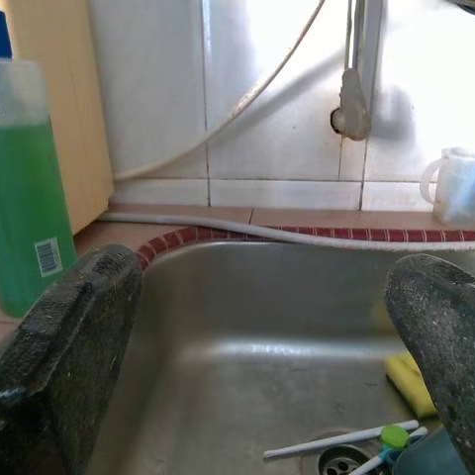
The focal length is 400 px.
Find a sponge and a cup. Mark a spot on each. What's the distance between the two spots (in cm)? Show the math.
Sponge: pixel (401, 368), depth ≈ 42.2 cm
Cup: pixel (471, 187), depth ≈ 41.4 cm
Difference across the image ≈ 20.4 cm
Depth difference = 42.2 - 41.4 = 0.8 cm
Total distance = √(difference across the image² + depth difference²) = √(20.4² + 0.8²) = 20.4 cm
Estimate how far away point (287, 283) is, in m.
0.45
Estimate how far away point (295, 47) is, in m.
0.39
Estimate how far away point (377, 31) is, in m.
0.43
